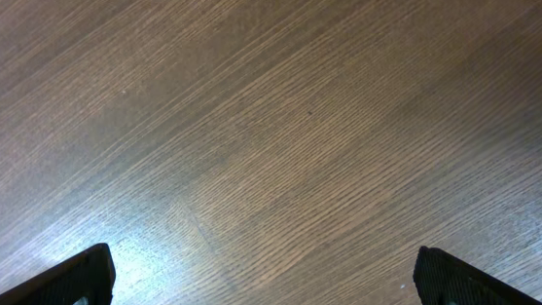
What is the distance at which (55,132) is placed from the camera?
28.7 centimetres

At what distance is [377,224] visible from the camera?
246mm

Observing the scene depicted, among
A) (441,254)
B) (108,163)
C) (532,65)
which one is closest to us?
(441,254)

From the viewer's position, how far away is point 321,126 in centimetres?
25.3

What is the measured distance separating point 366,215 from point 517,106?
0.138 metres

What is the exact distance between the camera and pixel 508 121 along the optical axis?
232mm

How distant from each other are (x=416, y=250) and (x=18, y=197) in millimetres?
351

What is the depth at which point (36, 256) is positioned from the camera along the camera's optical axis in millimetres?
289

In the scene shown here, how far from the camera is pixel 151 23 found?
0.275 meters

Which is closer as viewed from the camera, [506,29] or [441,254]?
[441,254]

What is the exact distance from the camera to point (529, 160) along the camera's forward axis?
0.230 m

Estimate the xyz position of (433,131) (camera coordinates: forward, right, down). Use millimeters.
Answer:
(240, 125, -16)

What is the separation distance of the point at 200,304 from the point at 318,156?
0.518ft

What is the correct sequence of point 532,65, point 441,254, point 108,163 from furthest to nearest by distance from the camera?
point 108,163 > point 532,65 > point 441,254

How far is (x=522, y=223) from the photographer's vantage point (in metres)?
0.231

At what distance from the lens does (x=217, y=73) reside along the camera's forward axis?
266 mm

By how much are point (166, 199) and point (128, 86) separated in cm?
10.5

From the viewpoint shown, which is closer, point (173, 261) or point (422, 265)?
point (422, 265)

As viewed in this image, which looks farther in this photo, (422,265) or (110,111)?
(110,111)

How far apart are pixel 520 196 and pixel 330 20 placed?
0.195 m

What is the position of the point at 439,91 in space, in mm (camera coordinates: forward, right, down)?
(240, 129, -47)

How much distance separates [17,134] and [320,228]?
290mm

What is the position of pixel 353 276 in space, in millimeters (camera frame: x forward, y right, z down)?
(248, 65, 97)
